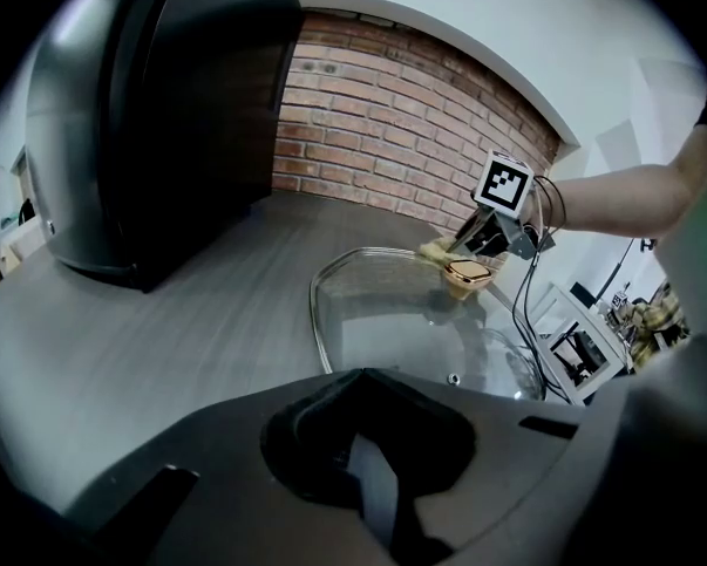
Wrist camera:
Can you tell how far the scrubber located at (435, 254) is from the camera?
Roughly 29.4 cm.

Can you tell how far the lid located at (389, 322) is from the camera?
Roughly 17.7 cm.

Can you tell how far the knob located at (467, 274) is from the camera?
Roughly 14.9 cm.

